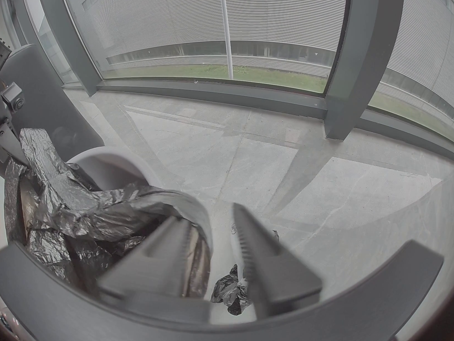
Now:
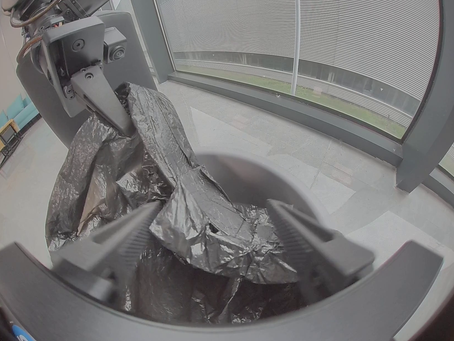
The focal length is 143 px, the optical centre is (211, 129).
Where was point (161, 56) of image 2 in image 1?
[86, 69]
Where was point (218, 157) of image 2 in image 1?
[101, 157]
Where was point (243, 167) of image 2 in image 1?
[117, 161]
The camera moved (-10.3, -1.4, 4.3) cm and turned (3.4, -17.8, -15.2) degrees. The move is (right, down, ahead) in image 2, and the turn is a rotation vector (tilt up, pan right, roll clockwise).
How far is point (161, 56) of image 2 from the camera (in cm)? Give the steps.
Match in image 1: (86, 69)
Lens distortion: too large to triangulate
Depth by eye ≈ 100.1 cm
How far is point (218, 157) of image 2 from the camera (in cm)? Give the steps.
Match in image 1: (101, 157)
Lens distortion: too large to triangulate
Depth by eye ≈ 14.9 cm
